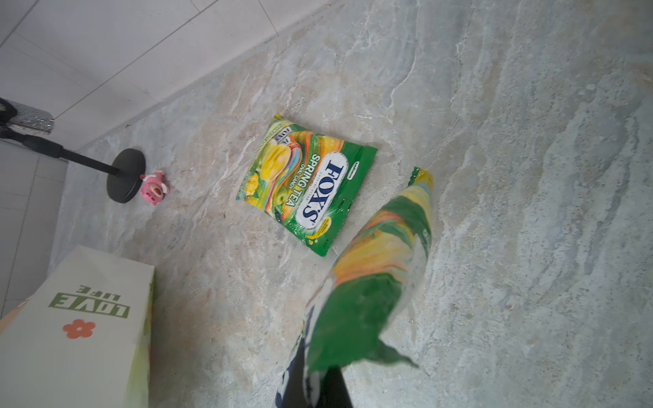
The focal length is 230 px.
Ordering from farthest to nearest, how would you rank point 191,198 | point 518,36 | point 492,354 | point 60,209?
1. point 60,209
2. point 191,198
3. point 518,36
4. point 492,354

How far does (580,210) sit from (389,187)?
161 mm

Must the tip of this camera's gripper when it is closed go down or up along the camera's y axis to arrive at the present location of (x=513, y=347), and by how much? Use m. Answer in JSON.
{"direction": "down", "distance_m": 0.054}

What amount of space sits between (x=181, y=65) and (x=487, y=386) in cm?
64.4

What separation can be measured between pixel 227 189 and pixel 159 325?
0.239m

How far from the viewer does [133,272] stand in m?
0.375

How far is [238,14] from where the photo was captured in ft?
1.239

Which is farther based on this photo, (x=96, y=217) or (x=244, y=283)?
(x=96, y=217)

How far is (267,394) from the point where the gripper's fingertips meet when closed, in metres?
0.249

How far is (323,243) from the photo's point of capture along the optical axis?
10.77 inches

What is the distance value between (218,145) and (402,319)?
382mm

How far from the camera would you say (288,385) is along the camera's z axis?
2.61 inches

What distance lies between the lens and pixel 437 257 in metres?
0.235

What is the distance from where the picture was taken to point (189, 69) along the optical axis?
462mm

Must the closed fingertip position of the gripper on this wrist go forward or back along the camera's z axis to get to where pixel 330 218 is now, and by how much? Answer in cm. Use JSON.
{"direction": "forward", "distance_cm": 18.6}

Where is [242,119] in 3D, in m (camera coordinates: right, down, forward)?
(-0.125, -0.160, 0.392)

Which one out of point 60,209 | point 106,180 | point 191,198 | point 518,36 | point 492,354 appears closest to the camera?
point 492,354

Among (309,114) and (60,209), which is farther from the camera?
(60,209)

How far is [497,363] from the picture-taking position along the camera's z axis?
0.201 meters

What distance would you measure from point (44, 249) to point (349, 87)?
2.891 feet

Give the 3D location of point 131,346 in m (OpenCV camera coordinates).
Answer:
(-0.216, 0.139, 0.268)

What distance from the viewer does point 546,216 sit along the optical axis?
0.677ft

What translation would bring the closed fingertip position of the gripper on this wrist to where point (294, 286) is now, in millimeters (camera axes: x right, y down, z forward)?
(-25, 31, 202)

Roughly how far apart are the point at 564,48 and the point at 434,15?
139mm

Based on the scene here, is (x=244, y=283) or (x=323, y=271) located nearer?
(x=323, y=271)

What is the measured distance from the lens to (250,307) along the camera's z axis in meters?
0.317

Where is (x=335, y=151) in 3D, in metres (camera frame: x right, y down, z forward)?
(0.026, -0.080, 0.290)
